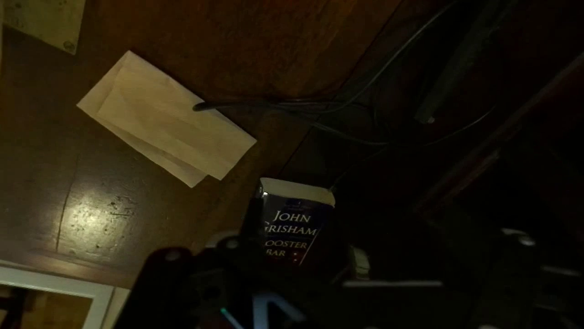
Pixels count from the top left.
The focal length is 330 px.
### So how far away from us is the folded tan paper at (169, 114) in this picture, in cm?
39.6 cm.

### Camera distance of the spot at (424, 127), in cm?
44.2 cm from the camera.

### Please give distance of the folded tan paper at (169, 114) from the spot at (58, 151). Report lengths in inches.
It comes to 6.4 in.

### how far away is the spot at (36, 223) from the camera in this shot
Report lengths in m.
Roughly 0.510 m from the viewpoint.

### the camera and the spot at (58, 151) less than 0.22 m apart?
No.

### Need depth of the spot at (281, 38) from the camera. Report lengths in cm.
I'd estimate 35.0 cm.

